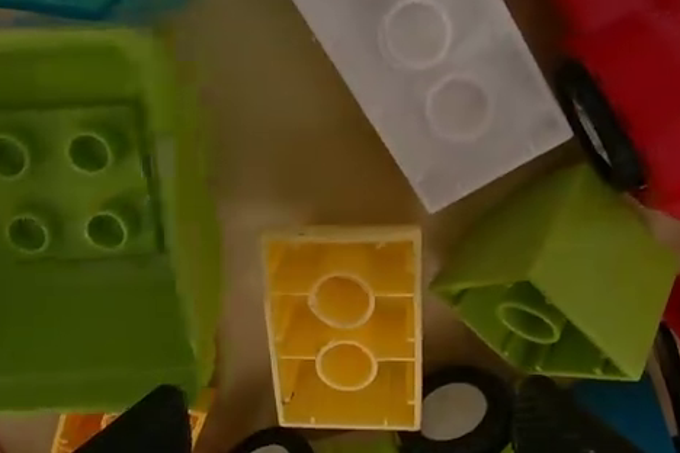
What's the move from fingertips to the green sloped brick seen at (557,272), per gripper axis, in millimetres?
Go 38 mm right, 15 mm up and 20 mm forward.
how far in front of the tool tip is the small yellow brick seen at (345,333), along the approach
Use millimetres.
28 mm or so.
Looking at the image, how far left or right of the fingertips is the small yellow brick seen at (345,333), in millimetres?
From here, 2 mm left.
